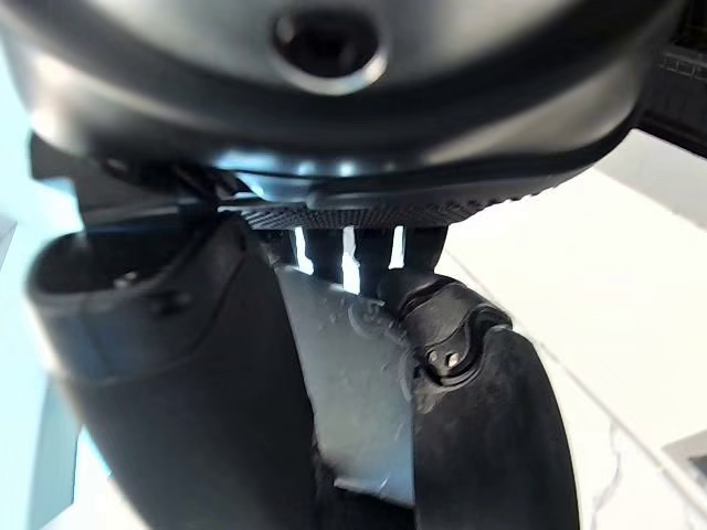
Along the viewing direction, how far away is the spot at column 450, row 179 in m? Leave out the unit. 0.066
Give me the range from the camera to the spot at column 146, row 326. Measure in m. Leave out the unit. 0.051
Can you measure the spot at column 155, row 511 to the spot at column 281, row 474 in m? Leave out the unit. 0.023
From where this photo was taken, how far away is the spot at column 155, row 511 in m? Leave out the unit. 0.059
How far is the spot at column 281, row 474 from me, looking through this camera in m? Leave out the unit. 0.069
